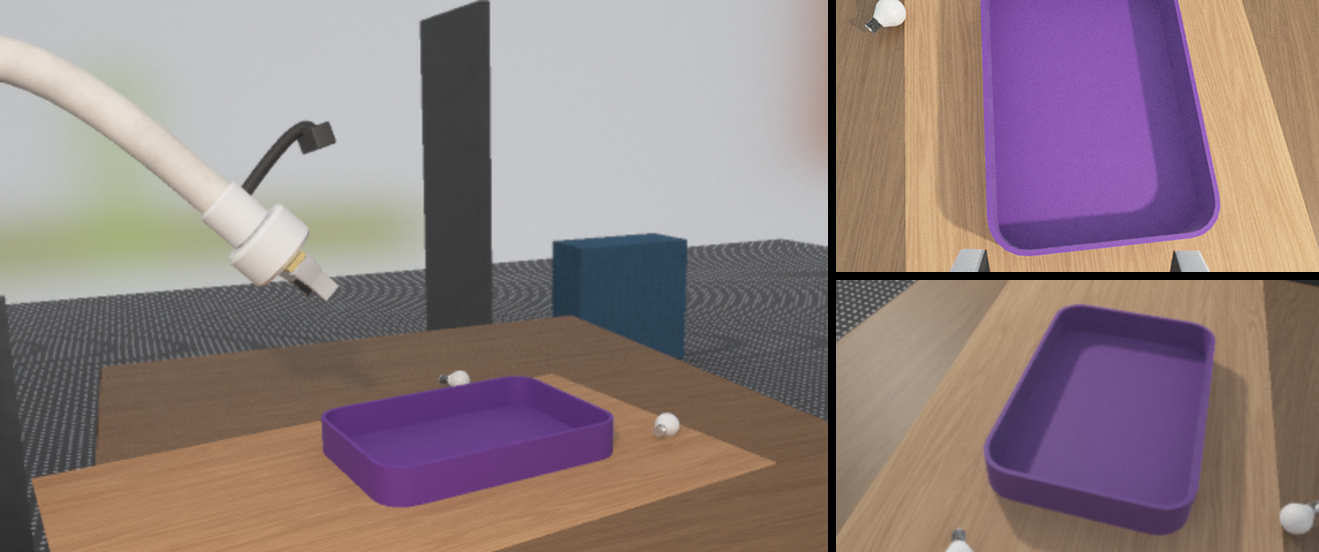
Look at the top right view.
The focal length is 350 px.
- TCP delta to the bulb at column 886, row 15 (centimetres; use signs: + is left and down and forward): 18.4, -5.1, 25.4
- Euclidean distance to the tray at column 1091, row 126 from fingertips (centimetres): 22.2
